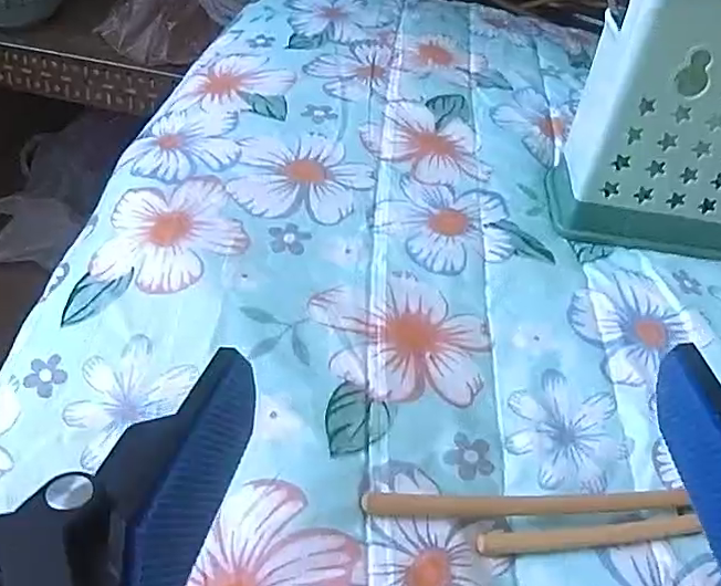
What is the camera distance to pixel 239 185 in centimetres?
29.9

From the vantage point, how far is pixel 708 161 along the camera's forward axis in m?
0.290

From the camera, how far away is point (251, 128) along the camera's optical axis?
32.9cm

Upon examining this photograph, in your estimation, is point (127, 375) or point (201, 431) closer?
point (201, 431)

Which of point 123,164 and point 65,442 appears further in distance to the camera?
point 123,164

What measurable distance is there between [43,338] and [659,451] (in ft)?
0.771

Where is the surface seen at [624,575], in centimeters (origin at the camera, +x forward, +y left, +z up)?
(20.1, -8.3, -9.7)

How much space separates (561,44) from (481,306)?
27.5 cm

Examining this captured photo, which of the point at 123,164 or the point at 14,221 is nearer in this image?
the point at 123,164

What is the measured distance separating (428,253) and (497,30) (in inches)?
9.72

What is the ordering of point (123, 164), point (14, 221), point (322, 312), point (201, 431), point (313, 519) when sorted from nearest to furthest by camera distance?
point (201, 431) < point (313, 519) < point (322, 312) < point (123, 164) < point (14, 221)

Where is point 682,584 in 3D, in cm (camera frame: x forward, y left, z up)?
(20.0, -10.5, -10.5)

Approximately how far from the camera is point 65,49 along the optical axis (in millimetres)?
589

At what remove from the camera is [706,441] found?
0.295 ft

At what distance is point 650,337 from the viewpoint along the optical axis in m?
0.276

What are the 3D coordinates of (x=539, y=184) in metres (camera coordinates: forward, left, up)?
(0.348, -0.094, 0.057)

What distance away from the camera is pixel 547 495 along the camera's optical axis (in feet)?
0.711

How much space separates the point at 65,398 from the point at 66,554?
166mm

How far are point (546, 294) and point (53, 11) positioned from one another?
583 mm

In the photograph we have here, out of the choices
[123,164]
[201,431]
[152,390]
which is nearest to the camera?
[201,431]

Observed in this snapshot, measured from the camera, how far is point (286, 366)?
237 mm

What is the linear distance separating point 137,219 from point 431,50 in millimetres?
235

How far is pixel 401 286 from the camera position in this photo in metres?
0.277
